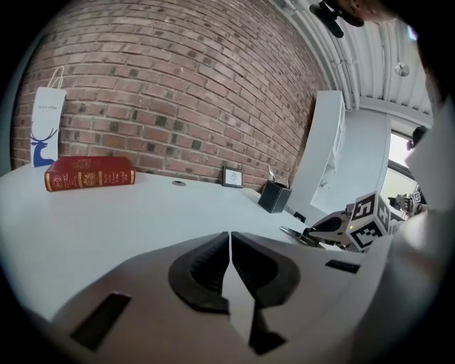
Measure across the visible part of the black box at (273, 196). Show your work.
Physical size ≈ 11.1 cm
Opposite edges: (262, 192), (286, 202)
Size in the image = √((286 - 262)² + (202 - 192)²) = 26 px
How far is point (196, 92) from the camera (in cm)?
38.3
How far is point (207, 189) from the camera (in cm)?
46.1
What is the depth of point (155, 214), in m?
0.212
